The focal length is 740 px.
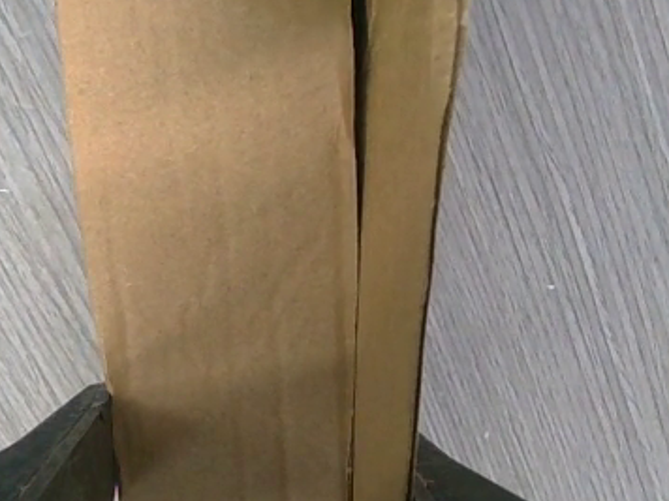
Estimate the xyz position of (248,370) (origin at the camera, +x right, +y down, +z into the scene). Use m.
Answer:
(-0.015, 0.021, 0.128)

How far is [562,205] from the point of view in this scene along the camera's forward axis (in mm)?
242

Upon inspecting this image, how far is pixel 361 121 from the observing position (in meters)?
0.12

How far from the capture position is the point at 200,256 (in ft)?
0.41

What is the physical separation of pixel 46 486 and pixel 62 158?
0.14 metres

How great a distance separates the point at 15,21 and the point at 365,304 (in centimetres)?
14.1

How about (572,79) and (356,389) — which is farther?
(572,79)

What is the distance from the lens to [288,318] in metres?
0.13

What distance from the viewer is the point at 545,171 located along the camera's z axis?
0.784ft

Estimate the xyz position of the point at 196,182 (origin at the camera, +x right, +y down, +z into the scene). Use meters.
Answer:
(-0.023, -0.011, 0.122)

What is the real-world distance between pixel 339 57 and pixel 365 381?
0.05 metres

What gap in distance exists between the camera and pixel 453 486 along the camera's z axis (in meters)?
0.10

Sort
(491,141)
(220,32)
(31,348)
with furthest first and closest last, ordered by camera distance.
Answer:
1. (491,141)
2. (31,348)
3. (220,32)

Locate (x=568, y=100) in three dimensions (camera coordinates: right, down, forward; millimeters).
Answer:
(70, -45, 237)

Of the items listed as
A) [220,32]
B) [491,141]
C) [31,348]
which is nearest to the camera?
[220,32]

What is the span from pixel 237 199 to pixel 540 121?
5.53 inches

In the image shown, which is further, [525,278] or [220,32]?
[525,278]

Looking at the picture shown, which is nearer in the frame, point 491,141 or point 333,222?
point 333,222

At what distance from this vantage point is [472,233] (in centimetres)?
23.7

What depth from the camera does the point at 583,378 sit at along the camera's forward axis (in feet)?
0.83

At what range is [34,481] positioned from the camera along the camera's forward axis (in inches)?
3.51

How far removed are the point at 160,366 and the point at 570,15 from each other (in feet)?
0.56

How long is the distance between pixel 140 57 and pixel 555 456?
0.664 feet
